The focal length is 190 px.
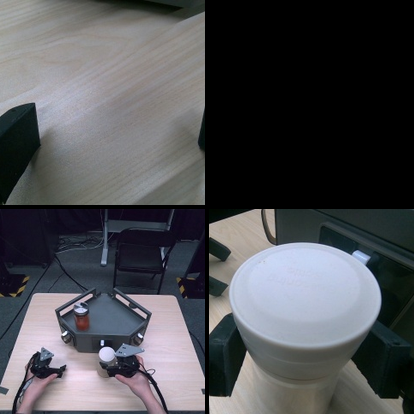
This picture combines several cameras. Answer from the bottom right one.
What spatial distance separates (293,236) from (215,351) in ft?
0.479

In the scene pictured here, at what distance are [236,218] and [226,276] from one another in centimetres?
19.9

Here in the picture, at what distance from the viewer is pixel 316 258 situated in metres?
0.070

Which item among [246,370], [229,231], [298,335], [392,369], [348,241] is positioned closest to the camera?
[298,335]

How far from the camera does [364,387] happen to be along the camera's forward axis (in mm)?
158

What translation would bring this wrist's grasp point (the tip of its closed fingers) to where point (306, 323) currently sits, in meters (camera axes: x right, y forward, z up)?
(0.009, -0.060, 0.003)

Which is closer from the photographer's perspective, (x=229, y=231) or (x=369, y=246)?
(x=369, y=246)

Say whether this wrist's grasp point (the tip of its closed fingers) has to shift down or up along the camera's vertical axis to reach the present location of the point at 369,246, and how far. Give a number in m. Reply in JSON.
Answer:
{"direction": "up", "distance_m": 0.043}

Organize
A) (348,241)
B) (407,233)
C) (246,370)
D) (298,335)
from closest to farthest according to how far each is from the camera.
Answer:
(298,335) < (407,233) < (348,241) < (246,370)

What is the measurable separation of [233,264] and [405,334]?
0.787ft

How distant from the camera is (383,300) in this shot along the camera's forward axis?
120 mm

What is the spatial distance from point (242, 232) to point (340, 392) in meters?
0.316

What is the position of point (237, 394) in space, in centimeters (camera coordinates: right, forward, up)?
(-5.9, 14.2, -6.7)

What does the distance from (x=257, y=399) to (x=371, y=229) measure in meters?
0.142

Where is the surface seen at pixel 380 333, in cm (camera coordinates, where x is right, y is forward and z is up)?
(2.6, 7.7, -0.8)

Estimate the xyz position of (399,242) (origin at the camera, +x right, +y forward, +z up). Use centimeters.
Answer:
(4.3, 10.2, 3.5)

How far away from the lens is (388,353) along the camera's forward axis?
70mm

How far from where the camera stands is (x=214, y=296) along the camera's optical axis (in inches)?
8.42

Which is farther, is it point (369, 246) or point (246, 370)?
point (246, 370)

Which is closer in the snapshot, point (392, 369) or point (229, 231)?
point (392, 369)

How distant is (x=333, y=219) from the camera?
0.127 metres

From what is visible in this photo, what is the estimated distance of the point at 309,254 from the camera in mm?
71

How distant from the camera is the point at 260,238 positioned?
319mm

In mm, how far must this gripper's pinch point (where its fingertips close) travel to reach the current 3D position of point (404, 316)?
64

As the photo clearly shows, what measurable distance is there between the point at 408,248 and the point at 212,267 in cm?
24.9

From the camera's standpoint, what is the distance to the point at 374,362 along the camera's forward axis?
7.7cm

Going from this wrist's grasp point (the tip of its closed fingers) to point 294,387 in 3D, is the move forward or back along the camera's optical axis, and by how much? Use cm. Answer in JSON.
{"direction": "back", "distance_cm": 4.6}
